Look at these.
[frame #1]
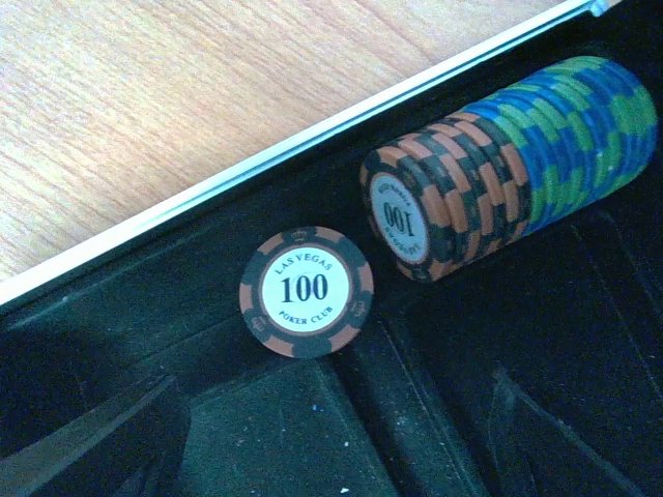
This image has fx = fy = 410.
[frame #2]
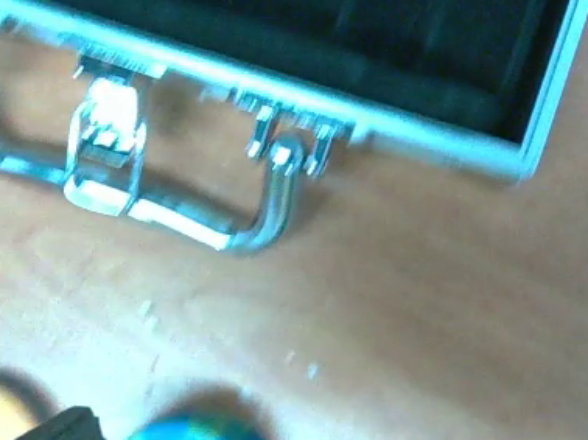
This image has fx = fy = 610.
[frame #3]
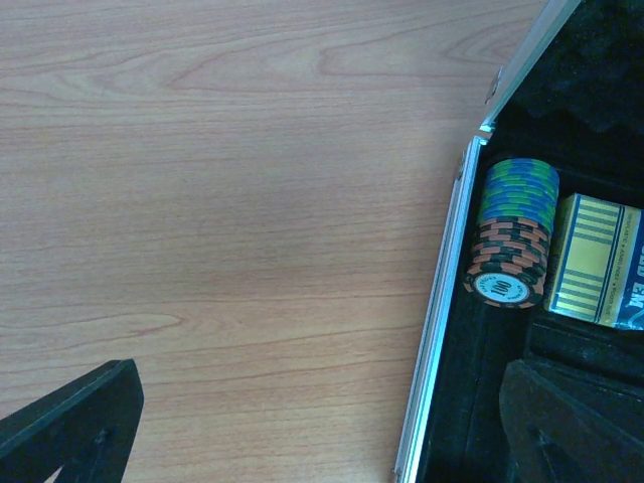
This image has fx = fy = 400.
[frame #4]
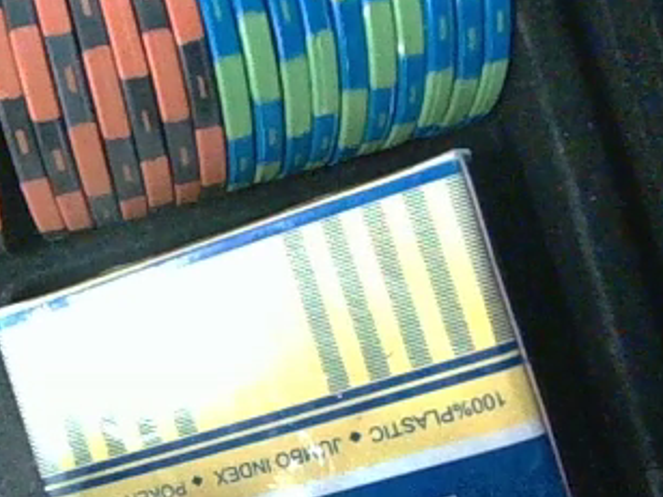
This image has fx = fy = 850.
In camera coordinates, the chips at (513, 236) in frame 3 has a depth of 199 millimeters.
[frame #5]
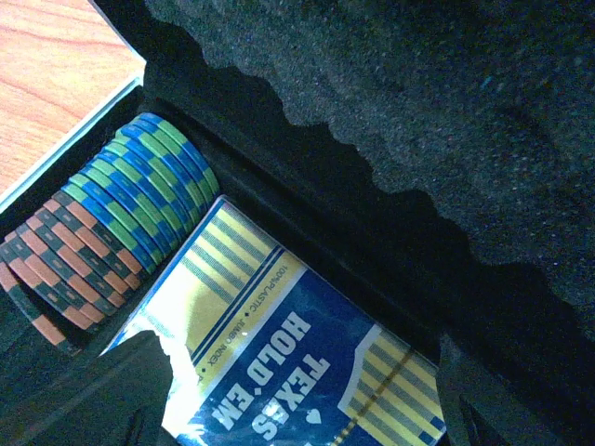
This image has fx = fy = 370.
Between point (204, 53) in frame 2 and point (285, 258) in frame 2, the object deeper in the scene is point (285, 258) in frame 2.
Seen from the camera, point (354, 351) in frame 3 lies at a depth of 226 millimeters.
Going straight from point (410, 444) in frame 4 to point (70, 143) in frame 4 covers 53 millimeters.
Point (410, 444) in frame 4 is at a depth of 98 millimeters.
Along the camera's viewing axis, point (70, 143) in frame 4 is 97 millimeters out.
